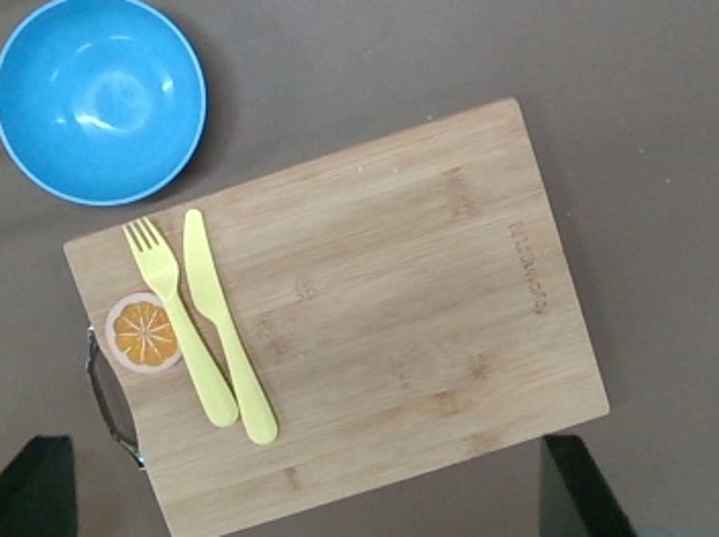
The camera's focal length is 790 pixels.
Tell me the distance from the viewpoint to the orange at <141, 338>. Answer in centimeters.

54.5

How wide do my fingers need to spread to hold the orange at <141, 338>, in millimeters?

46

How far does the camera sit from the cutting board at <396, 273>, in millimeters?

546

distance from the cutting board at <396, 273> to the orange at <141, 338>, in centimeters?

18.2

